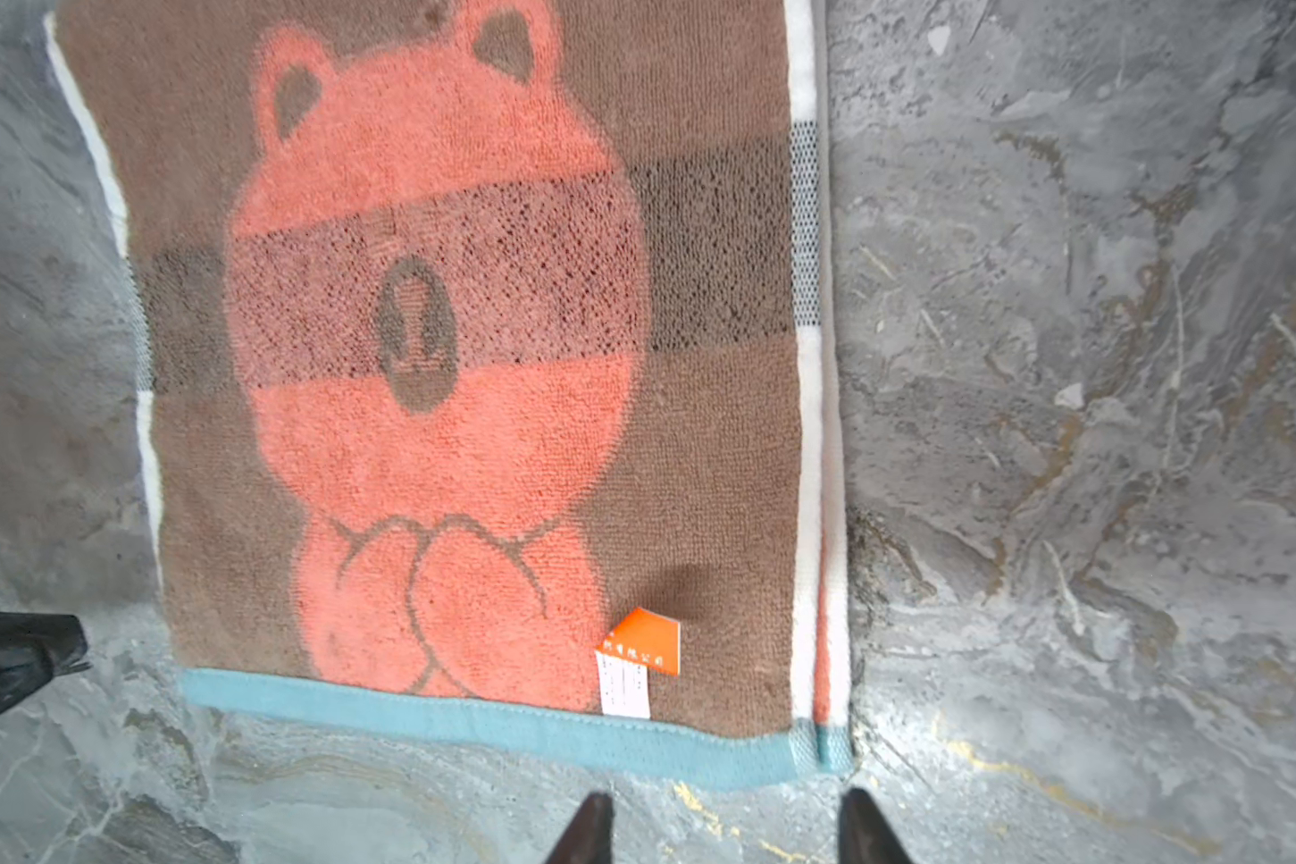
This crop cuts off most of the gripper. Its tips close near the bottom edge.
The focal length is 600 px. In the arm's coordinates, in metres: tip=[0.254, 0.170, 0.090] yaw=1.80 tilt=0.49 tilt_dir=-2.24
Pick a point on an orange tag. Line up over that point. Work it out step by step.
Orange tag: at (643, 640)
Spot straight below the gripper: (808, 652)
Error right in the image ~ -0.047 m
Error up in the image ~ 0.001 m
Image right, in the arm's axes = (cos(yaw), sin(yaw)) = (cos(1.80), sin(1.80)) = (-0.227, 0.974)
Image up, in the arm's axes = (-sin(yaw), cos(yaw)) = (-0.974, -0.227)
Move = error right * image right + error up * image up = -0.047 * (-0.227, 0.974) + 0.001 * (-0.974, -0.227) = (0.010, -0.046) m
Target = tip + move = (0.254, 0.170) + (0.010, -0.046) = (0.264, 0.124) m
Length of the move = sqrt(0.010**2 + (-0.046)**2) = 0.047 m
Lined up already (within 0.02 m)? 0.047 >= 0.02, so no
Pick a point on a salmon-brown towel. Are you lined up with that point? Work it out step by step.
Salmon-brown towel: at (464, 189)
Spot straight below the gripper: (808, 652)
Error right in the image ~ -0.104 m
Error up in the image ~ 0.125 m
Image right, in the arm's axes = (cos(yaw), sin(yaw)) = (cos(1.80), sin(1.80)) = (-0.227, 0.974)
Image up, in the arm's axes = (-sin(yaw), cos(yaw)) = (-0.974, -0.227)
Move = error right * image right + error up * image up = -0.104 * (-0.227, 0.974) + 0.125 * (-0.974, -0.227) = (-0.098, -0.130) m
Target = tip + move = (0.254, 0.170) + (-0.098, -0.130) = (0.156, 0.040) m
Length of the move = sqrt((-0.098)**2 + (-0.130)**2) = 0.163 m
Lined up (within 0.02 m)? 0.163 >= 0.02, so no
